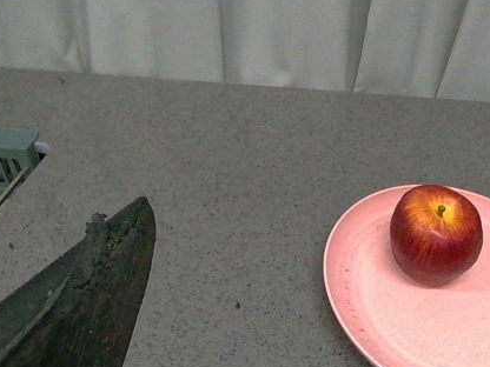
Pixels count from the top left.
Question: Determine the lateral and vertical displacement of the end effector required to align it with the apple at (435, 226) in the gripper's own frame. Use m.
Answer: right: 0.10 meters, then down: 0.20 meters

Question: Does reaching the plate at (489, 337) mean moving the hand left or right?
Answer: right

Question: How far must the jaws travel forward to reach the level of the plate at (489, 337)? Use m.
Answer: around 0.16 meters

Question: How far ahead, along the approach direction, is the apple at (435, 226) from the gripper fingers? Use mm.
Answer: around 213 millimeters

